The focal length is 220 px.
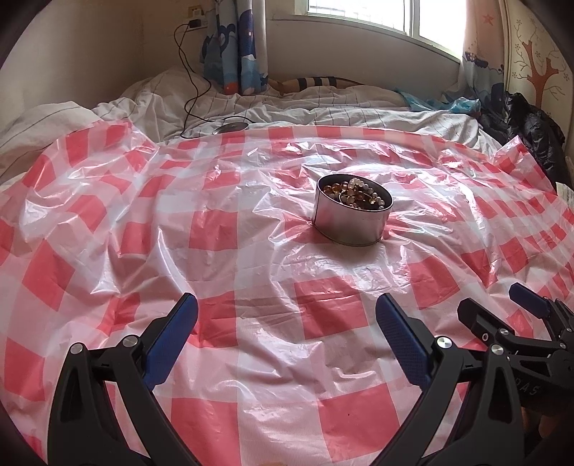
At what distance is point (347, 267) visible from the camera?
0.215 meters

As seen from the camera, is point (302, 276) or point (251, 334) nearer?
point (251, 334)

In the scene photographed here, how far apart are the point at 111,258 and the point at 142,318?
10.2cm

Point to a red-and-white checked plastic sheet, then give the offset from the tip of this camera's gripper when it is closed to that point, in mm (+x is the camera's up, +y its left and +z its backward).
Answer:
(215, 233), offset (35, 81, -116)

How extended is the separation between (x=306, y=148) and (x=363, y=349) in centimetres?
37.0

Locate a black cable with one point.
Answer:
(193,94)

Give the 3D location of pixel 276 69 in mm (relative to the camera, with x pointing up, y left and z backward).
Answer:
(747, 42, -807)

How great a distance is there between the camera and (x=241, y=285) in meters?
0.202

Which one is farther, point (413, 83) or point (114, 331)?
point (413, 83)

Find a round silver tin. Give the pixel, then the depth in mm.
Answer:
(353, 222), 236 mm

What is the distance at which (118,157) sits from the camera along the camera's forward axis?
1.041ft

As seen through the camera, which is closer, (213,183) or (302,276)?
(302,276)

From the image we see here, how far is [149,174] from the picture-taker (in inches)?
13.65

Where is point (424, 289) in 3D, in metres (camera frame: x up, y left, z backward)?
(-0.057, -0.142, -0.189)

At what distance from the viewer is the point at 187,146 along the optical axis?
46.8 centimetres

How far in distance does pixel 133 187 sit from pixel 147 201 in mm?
75

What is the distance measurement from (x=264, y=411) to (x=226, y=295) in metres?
0.112

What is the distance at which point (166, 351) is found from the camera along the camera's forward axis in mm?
73

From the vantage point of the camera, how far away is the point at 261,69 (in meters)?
0.714

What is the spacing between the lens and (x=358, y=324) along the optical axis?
172 mm
